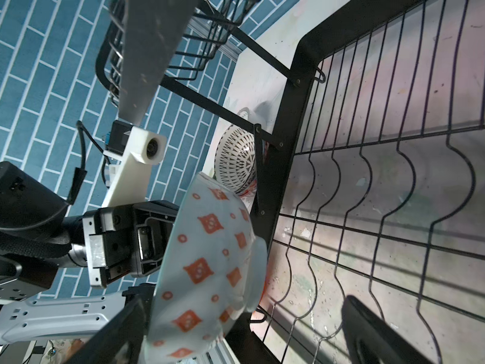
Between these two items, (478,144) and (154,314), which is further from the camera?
(478,144)

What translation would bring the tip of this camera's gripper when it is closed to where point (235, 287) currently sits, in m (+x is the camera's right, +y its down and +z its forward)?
(-0.001, -0.002, 0.014)

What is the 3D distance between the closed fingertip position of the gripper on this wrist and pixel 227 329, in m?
0.03

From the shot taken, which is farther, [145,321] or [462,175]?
[462,175]

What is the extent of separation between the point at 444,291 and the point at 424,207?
0.214ft

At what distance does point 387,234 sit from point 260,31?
2.308 ft

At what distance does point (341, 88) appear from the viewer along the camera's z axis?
1.017 feet

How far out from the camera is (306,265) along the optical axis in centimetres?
27.0

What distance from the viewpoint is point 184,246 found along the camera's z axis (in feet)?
0.30

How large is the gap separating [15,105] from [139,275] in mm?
659

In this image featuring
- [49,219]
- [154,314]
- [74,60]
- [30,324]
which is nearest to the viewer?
[154,314]

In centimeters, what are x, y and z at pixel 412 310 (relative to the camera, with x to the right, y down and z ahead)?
(14.4, 10.2, 17.1)

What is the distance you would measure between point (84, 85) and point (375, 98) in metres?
0.73

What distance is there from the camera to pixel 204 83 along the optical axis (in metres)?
0.78

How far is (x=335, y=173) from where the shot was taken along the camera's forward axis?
0.27m

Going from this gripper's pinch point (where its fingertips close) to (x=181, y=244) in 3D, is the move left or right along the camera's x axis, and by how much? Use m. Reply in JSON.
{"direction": "left", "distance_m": 0.025}

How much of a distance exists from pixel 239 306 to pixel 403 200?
0.19 meters

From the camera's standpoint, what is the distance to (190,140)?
770mm

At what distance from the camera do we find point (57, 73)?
1.873ft

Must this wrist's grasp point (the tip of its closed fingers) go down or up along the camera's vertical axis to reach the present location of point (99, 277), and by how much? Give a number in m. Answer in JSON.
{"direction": "down", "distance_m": 0.022}

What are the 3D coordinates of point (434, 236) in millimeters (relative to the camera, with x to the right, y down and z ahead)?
(164, 43, 176)

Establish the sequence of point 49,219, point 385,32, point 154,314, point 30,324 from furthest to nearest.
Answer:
point 30,324 → point 385,32 → point 49,219 → point 154,314

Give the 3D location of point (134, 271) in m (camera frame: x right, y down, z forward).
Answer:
(-0.103, 0.080, 0.191)

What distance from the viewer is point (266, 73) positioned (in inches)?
21.13

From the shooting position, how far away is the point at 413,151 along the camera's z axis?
207mm

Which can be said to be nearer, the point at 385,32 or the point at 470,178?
the point at 470,178
